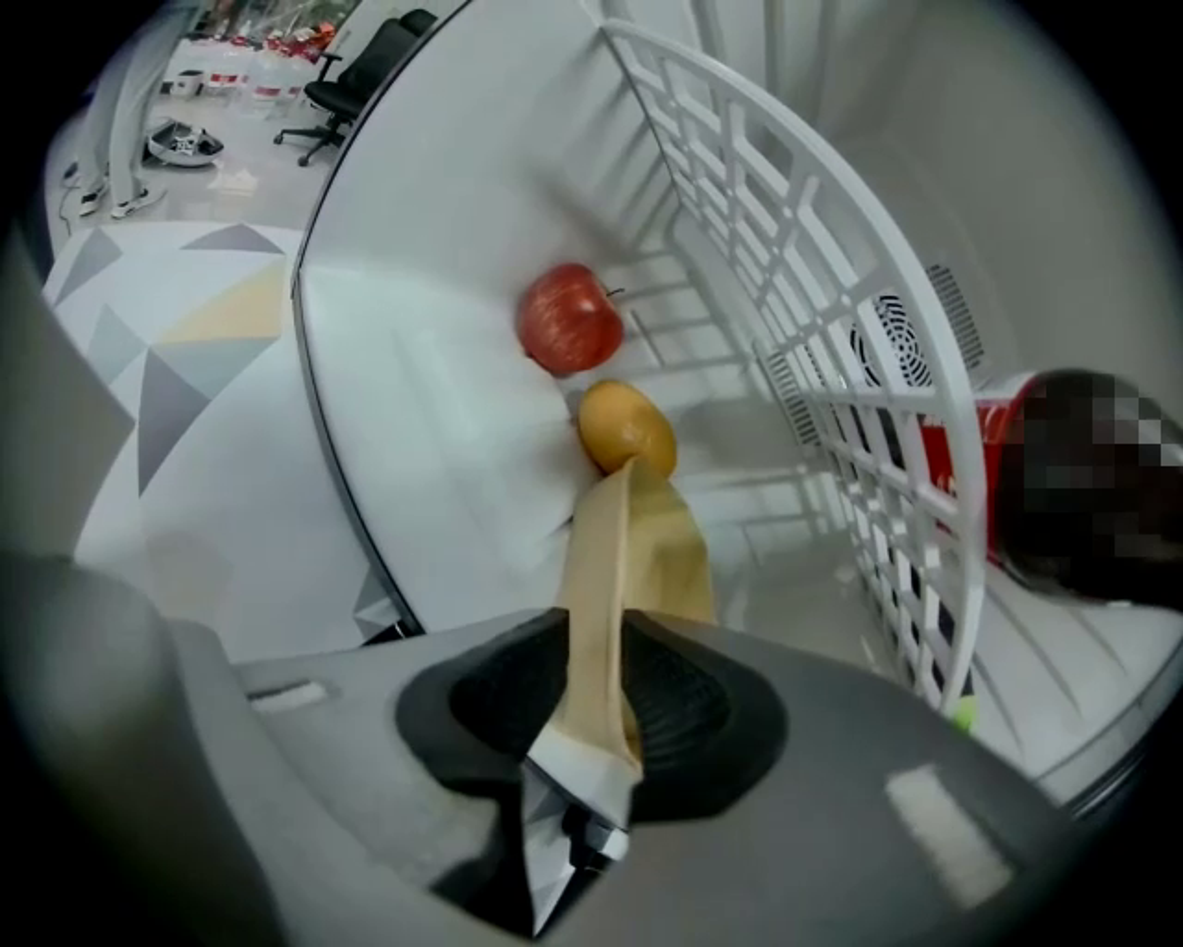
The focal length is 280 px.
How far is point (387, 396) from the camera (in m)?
0.107
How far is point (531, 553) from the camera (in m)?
0.144
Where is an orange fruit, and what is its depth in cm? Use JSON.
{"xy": [629, 428], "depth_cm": 19.9}
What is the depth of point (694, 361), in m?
0.216
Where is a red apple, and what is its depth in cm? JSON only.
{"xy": [568, 317], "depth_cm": 17.9}
